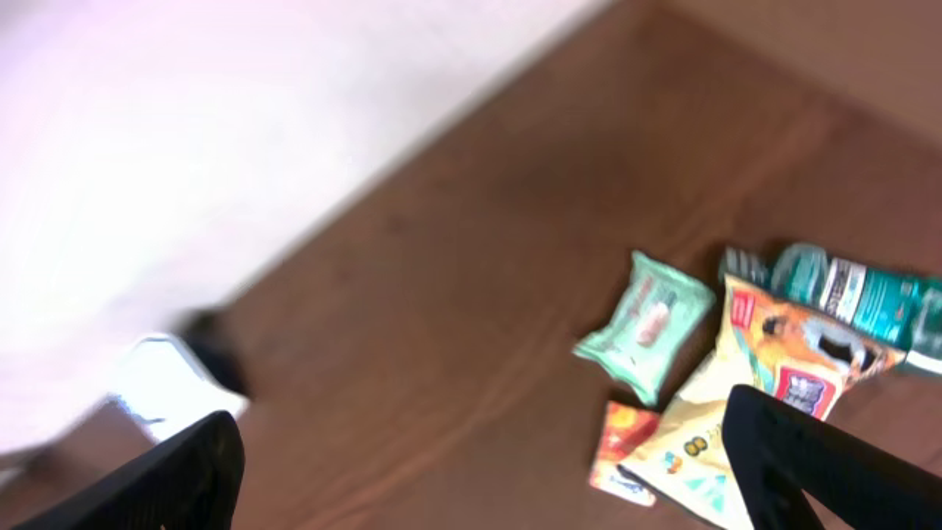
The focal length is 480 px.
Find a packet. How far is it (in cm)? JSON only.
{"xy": [666, 302], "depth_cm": 44.5}
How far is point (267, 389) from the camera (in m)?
0.594
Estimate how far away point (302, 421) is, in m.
0.561
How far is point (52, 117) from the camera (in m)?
0.405
